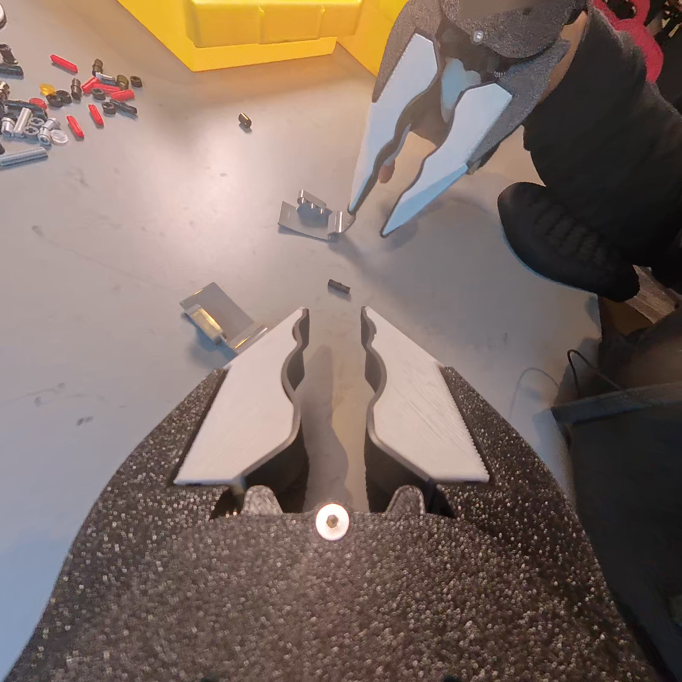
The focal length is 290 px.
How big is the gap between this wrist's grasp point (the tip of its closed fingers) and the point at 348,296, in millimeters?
54

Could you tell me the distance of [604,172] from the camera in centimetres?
26.7

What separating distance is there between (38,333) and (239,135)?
0.204m

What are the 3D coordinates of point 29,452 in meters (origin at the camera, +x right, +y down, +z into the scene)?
(-0.130, 0.046, 0.119)

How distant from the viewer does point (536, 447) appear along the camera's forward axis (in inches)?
7.81

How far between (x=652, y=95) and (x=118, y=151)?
41.1cm

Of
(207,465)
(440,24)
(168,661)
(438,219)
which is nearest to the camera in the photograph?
(168,661)

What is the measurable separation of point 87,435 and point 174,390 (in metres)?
0.038

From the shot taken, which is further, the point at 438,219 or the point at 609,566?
the point at 438,219

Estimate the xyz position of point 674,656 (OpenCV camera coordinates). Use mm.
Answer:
(147, 139, 127)

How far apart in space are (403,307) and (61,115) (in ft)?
0.873

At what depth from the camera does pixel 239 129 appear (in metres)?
0.239

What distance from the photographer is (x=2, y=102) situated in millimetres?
176

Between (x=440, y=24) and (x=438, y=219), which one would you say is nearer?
(x=440, y=24)

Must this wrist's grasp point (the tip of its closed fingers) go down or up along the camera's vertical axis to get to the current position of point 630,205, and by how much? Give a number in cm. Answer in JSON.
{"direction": "up", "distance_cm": 11.7}

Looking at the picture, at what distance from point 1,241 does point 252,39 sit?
0.248 meters

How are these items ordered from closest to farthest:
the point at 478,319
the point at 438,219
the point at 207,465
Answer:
1. the point at 207,465
2. the point at 478,319
3. the point at 438,219

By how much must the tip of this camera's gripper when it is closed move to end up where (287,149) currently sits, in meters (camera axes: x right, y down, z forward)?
(-0.047, -0.151, 0.095)

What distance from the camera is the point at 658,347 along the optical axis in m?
0.197

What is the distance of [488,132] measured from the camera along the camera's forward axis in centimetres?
17.1

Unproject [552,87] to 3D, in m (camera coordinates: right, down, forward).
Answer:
(0.149, -0.178, 0.201)

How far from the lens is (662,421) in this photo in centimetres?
15.6

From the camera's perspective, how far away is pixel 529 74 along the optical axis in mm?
161

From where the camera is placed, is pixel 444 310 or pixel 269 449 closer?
pixel 269 449

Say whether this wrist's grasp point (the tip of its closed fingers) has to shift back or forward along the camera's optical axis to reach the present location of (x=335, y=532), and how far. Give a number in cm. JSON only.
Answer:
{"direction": "back", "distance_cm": 10.0}

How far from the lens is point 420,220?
264 millimetres

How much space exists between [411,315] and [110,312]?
0.185 m
